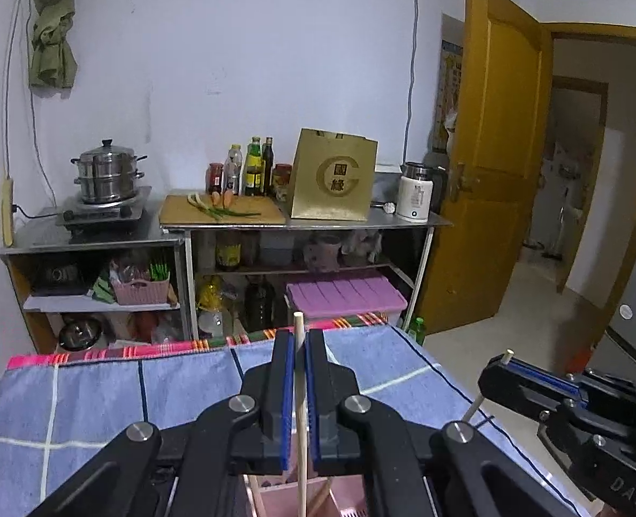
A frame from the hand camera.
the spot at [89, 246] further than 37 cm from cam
yep
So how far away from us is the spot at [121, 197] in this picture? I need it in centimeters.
The camera is 103.4 cm from the spot at [121, 197].
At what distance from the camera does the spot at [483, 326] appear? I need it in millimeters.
Approximately 1949 mm.
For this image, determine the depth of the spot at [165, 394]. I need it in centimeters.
About 43.2 cm from the camera.
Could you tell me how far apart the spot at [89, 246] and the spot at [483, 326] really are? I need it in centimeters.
I'd say 218.2 cm.
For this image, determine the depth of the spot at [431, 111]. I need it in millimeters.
The camera is 1650 mm from the spot at [431, 111].
